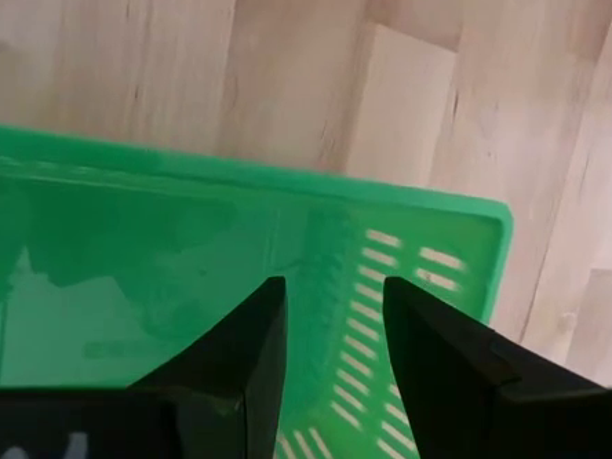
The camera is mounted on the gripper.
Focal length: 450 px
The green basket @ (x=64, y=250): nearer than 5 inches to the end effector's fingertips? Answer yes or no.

Yes

